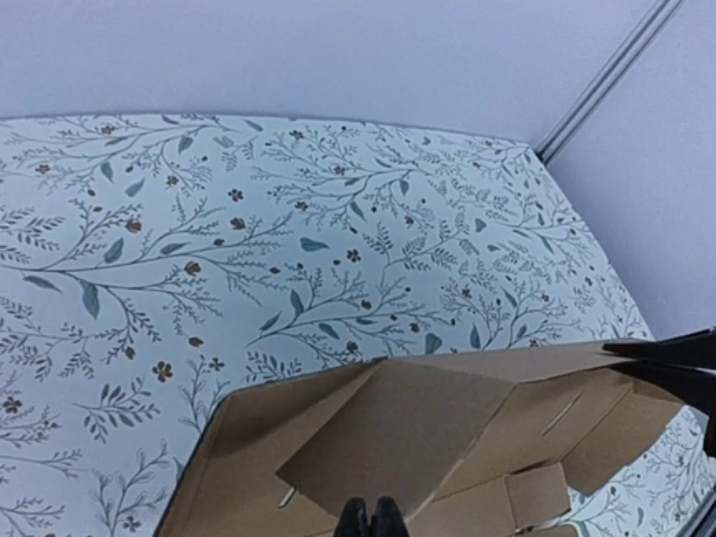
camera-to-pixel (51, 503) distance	25.3 cm
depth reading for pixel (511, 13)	57.2 cm
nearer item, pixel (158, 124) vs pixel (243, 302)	pixel (243, 302)
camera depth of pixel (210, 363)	36.9 cm
